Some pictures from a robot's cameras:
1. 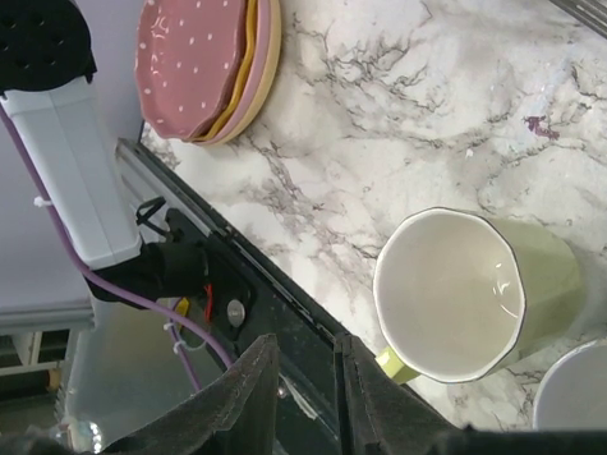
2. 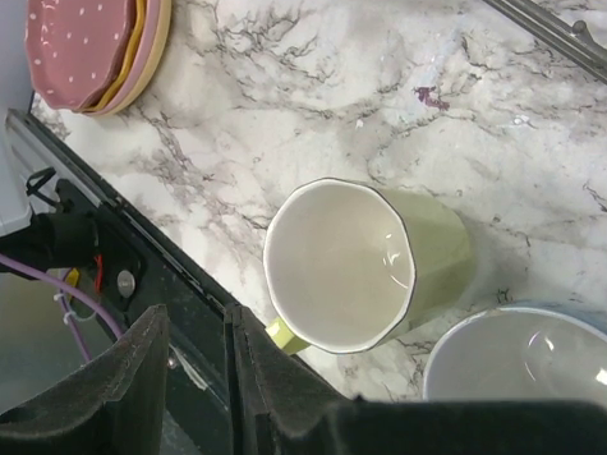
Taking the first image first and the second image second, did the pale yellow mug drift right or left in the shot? Left.
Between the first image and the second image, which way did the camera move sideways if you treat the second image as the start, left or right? Left.
